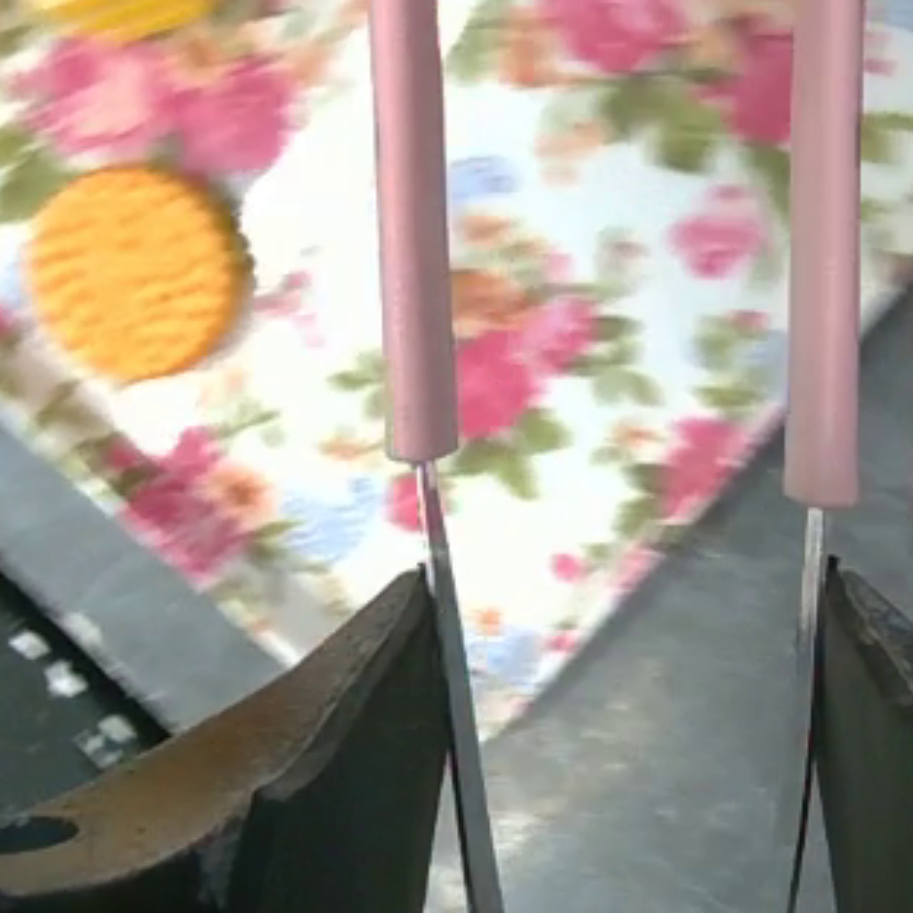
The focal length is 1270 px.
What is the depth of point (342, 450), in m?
0.287
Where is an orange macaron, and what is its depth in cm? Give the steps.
Pixel: (135, 269)
Opposite edges: (92, 170), (182, 372)
Span in pixels = sqrt((182 - 92)**2 + (372 - 170)**2) = 221 px
Real span ~ 4.8 cm
Distance = focal length * real span / span in pixels = 1270 * 4.8 / 221 = 27.6 cm
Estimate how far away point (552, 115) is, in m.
0.273
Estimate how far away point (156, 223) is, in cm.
27.4
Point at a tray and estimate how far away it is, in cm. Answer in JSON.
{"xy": [640, 13], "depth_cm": 26.9}
